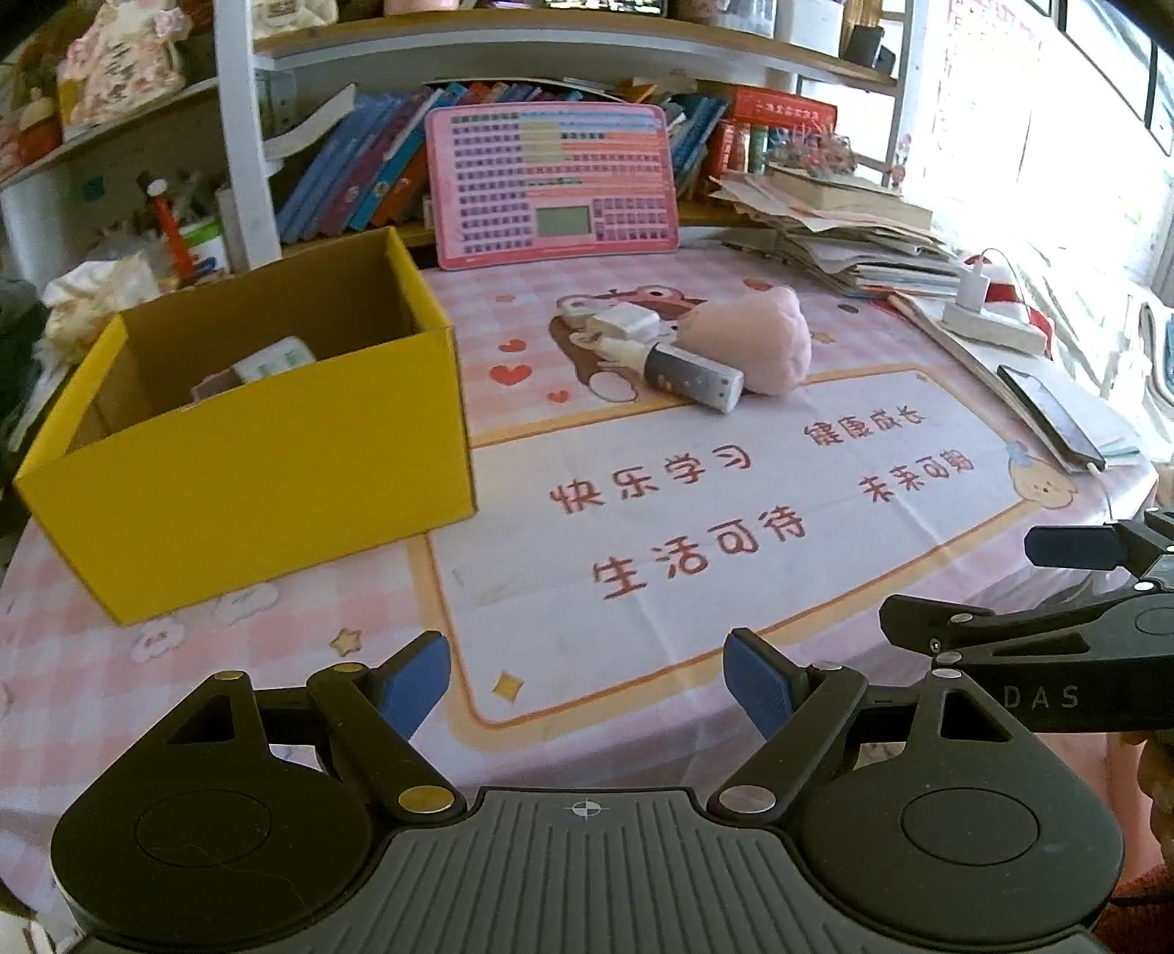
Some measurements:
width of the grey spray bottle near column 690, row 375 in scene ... 1.4 inches
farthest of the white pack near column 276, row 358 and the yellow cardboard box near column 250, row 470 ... the white pack
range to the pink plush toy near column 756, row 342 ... 14.9 inches
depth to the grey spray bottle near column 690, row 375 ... 15.2 inches
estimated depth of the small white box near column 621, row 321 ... 17.3 inches
